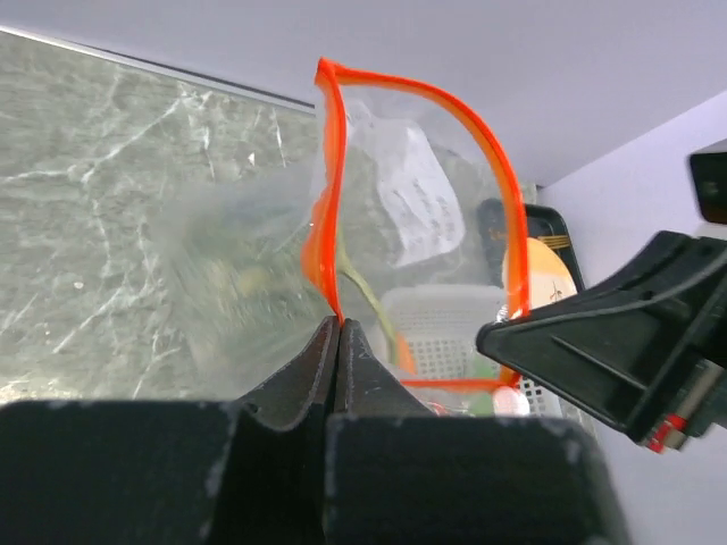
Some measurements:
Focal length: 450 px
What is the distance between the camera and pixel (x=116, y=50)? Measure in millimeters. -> 522 mm
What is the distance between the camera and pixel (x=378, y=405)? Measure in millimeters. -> 78 mm
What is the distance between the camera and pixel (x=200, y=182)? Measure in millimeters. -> 529 mm
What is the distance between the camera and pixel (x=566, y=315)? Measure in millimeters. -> 213 mm
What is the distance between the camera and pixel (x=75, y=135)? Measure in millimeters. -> 470 mm
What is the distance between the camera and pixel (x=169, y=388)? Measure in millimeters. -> 443 mm
